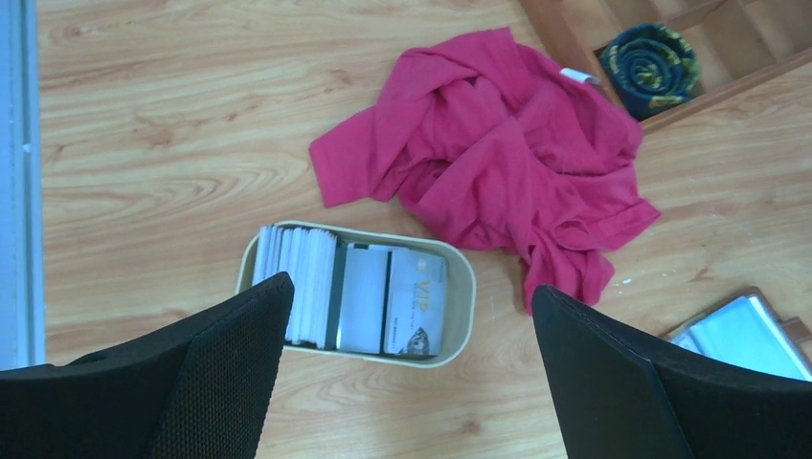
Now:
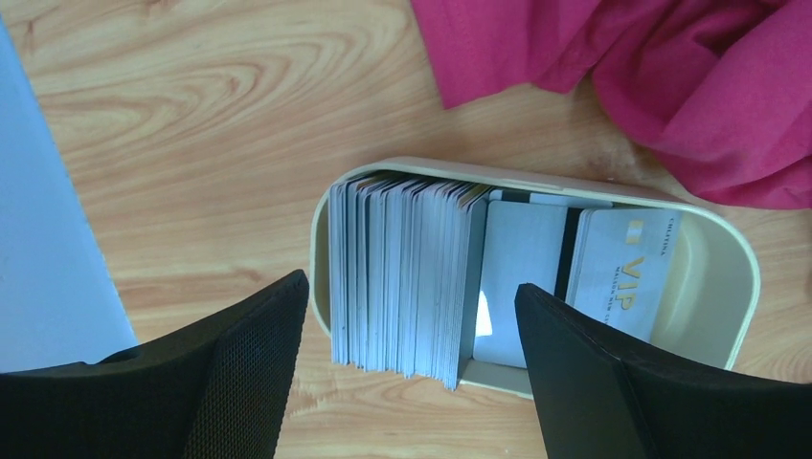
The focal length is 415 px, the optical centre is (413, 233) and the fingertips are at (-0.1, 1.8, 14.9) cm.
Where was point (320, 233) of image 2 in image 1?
[248, 262]
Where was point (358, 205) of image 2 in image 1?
[276, 237]
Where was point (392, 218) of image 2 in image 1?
[294, 245]
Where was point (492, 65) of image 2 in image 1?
[350, 187]
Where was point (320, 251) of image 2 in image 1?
[246, 274]
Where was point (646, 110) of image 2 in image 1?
[417, 201]
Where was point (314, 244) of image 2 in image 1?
[242, 271]
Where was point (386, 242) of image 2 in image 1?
[288, 262]
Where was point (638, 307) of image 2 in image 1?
[431, 311]
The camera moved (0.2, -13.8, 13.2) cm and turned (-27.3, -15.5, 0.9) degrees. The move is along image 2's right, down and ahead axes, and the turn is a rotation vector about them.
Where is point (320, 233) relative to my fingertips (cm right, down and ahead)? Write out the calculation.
Same point in image 1: (248, 262)
Lens distortion: small
Without the rotation = (248, 262) rotated by (27.3, 15.5, -0.9) degrees = (361, 60)
Parallax in y = 60 - 233 = -173 px
Pixels from centre = 60 - 233 = -173 px
Depth = (focal length · move down - pixels from centre · move ahead) / parallax = (415 · (-13.8) - (-173) · 13.2) / (-173) = (-5727 - (-2283.6)) / (-173) = -3443.4 / (-173) = 19.9 cm
Right of the camera = (x - centre x) · depth / focal length = (320 - 413) · 19.9 / 415 = -4.5 cm
Down from the camera = (y - centre y) · depth / focal length = (233 - 233) · 19.9 / 415 = 0.0 cm
From the fingertips = (right, down, depth) - fingertips = (-4.5, 0.0, 19.9) - (-0.1, 1.8, 14.9) = (-4.4, -1.8, 5.0) cm
Between the fingers? no
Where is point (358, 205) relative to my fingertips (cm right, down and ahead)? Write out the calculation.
Same point in image 1: (276, 237)
Lens distortion: small
Without the rotation = (276, 237) rotated by (27.3, 15.5, -0.9) degrees = (385, 30)
Parallax in y = 30 - 205 = -175 px
Pixels from centre = 30 - 233 = -203 px
Depth = (focal length · move down - pixels from centre · move ahead) / parallax = (415 · (-13.8) - (-203) · 13.2) / (-175) = (-5727 - (-2679.6)) / (-175) = -3047.4 / (-175) = 17.4 cm
Right of the camera = (x - centre x) · depth / focal length = (358 - 413) · 17.4 / 415 = -2.3 cm
Down from the camera = (y - centre y) · depth / focal length = (205 - 233) · 17.4 / 415 = -1.2 cm
From the fingertips = (right, down, depth) - fingertips = (-2.3, -1.2, 17.4) - (-0.1, 1.8, 14.9) = (-2.2, -3.0, 2.5) cm
Between the fingers? no
